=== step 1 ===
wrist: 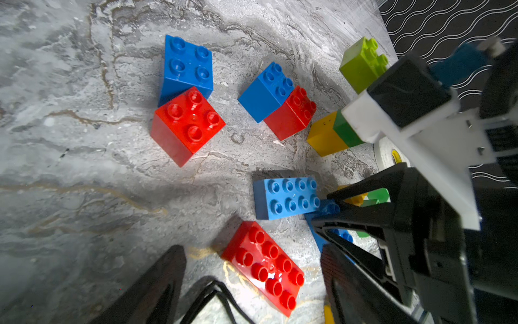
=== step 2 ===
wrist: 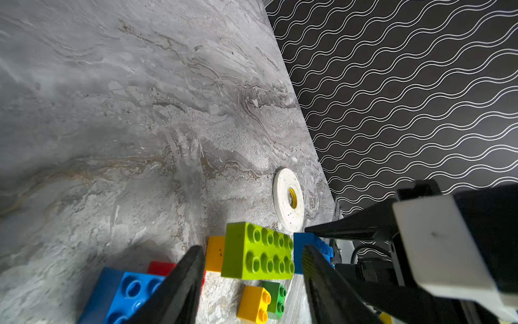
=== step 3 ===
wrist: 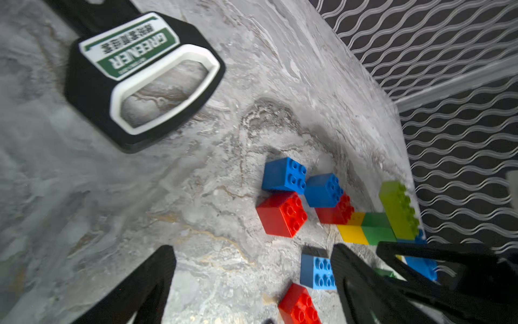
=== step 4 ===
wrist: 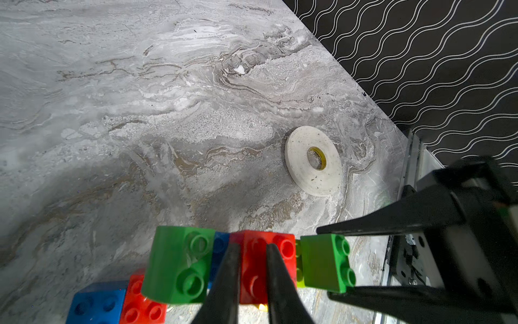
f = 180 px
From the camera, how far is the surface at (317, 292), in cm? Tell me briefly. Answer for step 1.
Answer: That's 17.7 cm.
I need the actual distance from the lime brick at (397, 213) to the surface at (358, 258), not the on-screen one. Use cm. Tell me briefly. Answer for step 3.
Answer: Looks like 19.9 cm.
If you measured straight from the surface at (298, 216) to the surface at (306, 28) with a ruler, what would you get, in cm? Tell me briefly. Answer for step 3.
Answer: It's about 36.9 cm.
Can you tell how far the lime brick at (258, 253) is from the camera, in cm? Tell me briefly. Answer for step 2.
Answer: The lime brick at (258, 253) sits about 12.6 cm away.
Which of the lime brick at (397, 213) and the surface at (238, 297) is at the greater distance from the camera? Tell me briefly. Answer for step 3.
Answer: I think the lime brick at (397, 213).
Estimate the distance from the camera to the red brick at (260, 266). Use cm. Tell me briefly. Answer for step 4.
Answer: Roughly 9.0 cm from the viewpoint.
